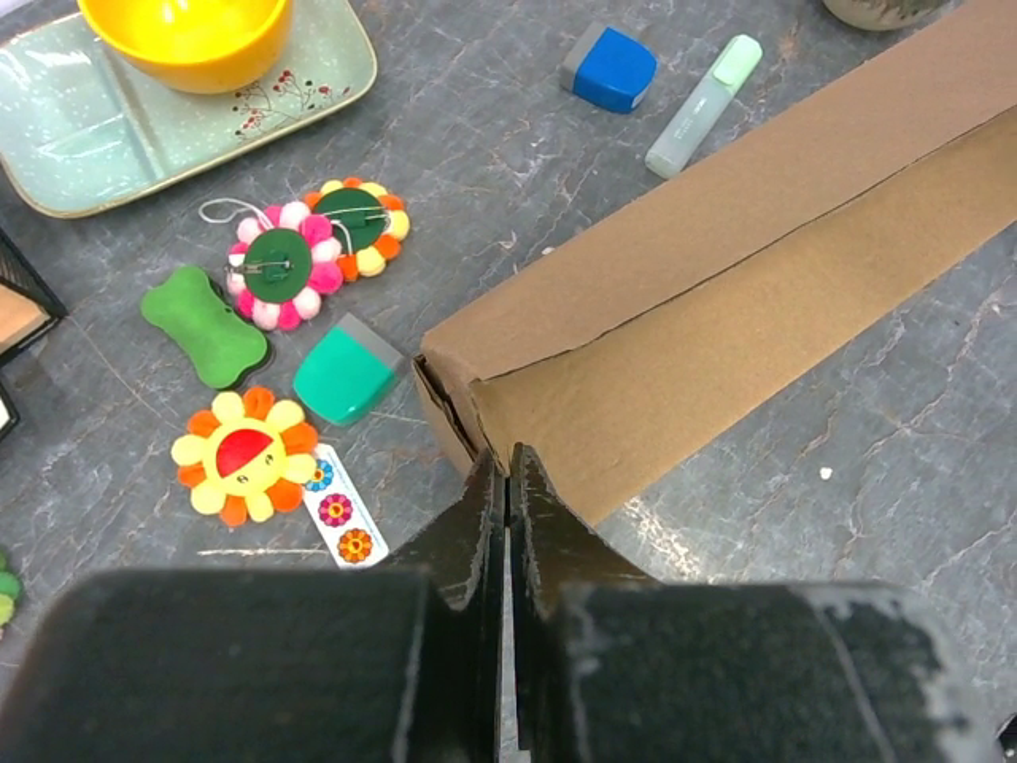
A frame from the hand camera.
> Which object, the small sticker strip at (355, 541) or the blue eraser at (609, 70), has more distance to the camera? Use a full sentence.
Of the small sticker strip at (355, 541) and the blue eraser at (609, 70), the more remote from the camera is the blue eraser.
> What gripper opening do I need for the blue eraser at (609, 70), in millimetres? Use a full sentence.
The width across the blue eraser at (609, 70) works out to 53 mm.
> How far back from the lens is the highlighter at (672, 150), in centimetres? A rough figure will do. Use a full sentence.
Relative to the camera, the highlighter at (672, 150) sits at a depth of 38 cm.
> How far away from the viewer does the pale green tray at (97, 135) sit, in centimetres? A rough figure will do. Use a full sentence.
The pale green tray at (97, 135) is at a depth of 37 cm.
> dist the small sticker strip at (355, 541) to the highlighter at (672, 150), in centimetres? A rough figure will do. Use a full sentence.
distance from the small sticker strip at (355, 541) to the highlighter at (672, 150) is roughly 30 cm
